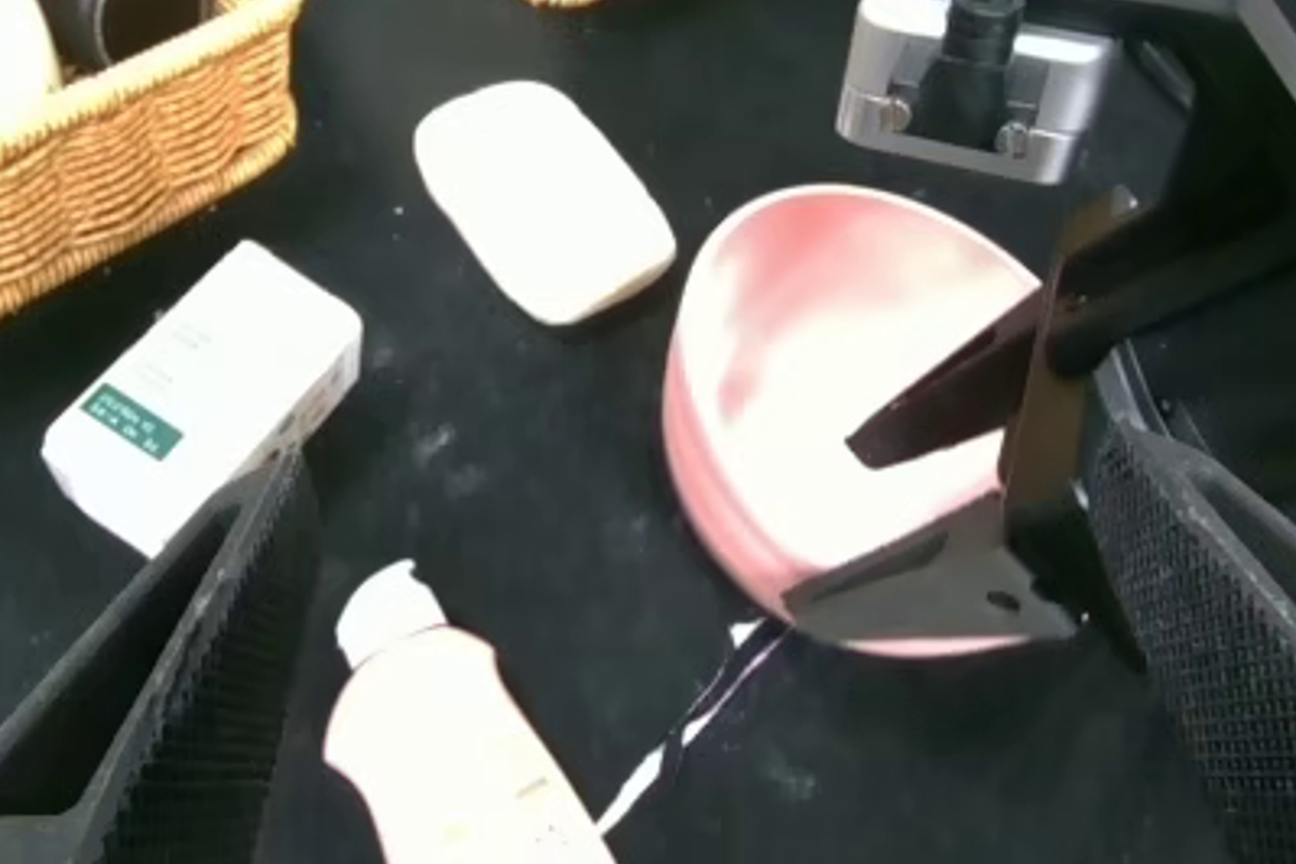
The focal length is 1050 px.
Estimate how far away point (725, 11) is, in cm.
43.9
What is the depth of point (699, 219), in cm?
38.9
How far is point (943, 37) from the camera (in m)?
0.170
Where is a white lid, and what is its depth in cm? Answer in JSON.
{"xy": [391, 612], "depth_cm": 28.0}
